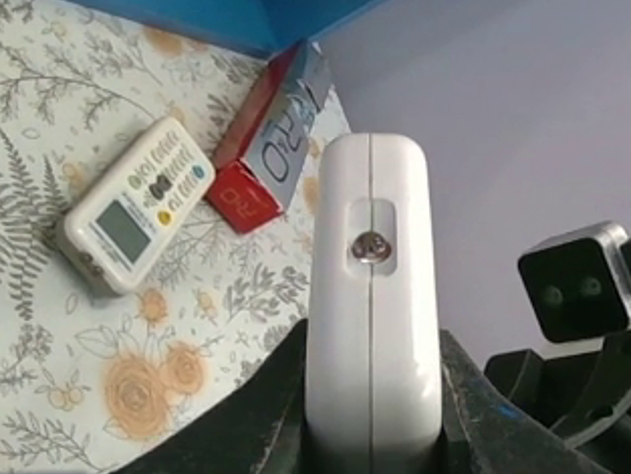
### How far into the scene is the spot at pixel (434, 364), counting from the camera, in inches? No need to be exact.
Roughly 4 in from the viewpoint.

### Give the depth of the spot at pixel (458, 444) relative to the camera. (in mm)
Estimated at 88 mm.

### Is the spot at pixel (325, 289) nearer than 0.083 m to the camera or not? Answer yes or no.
no

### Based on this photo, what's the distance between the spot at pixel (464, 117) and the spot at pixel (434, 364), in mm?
About 677 mm.

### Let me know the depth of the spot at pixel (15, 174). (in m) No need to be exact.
0.40 m from the camera.

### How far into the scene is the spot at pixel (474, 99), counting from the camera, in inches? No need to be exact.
It's about 29 in away.

